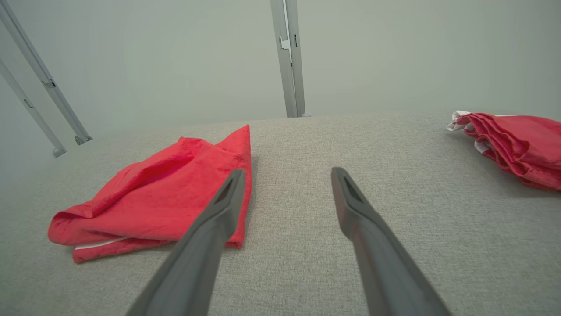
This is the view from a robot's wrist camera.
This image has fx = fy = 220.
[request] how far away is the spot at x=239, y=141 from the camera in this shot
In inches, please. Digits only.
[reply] 11.2
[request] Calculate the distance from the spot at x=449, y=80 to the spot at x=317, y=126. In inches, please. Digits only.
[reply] 22.2
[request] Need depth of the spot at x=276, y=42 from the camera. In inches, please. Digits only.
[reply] 27.2
